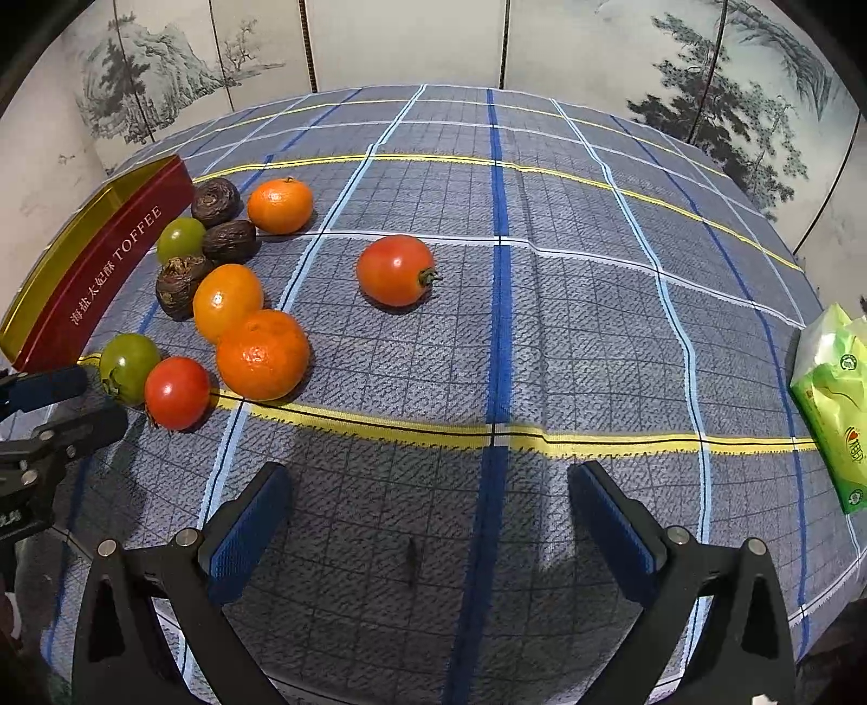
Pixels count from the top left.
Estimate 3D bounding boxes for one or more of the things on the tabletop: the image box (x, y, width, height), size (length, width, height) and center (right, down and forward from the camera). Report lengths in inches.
red tomato: [144, 356, 66, 75]; [1.2, 1.1, 1.0]; [-4.2, 0.8, 4.5] in
red tomato: [356, 235, 85, 72]; [1.2, 1.0, 1.0]; [-0.6, -1.2, 5.6] in

